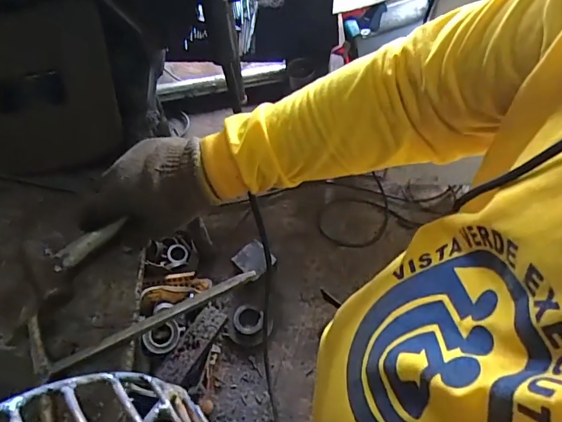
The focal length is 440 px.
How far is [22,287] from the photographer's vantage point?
0.464m

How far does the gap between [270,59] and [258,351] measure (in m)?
0.945

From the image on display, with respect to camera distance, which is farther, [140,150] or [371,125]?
[140,150]

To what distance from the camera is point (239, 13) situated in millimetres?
1299

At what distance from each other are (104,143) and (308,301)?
95.2cm

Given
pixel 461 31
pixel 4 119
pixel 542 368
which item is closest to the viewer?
pixel 542 368

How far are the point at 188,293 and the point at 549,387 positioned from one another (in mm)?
1072

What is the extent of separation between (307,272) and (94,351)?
998 millimetres

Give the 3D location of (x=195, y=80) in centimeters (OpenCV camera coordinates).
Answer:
(-32.9, -50.3, 167.7)

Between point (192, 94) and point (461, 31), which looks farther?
point (192, 94)

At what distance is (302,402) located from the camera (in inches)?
48.18

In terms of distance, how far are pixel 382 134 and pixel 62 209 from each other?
0.372 metres

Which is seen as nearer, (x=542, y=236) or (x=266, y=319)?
(x=542, y=236)

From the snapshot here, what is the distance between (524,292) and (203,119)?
1.511 meters

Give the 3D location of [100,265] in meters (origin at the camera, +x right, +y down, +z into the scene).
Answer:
(-0.189, 0.057, 0.472)

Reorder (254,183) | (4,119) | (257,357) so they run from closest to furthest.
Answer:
(254,183) → (4,119) → (257,357)

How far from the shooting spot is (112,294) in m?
0.464

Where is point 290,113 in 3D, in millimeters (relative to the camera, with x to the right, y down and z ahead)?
(9, -87, 388)

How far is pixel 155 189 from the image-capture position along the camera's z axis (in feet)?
1.374

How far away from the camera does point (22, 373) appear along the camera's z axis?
0.433 metres

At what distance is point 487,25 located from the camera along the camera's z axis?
286 millimetres

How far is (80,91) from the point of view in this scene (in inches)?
19.63

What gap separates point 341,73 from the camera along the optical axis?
0.376 meters
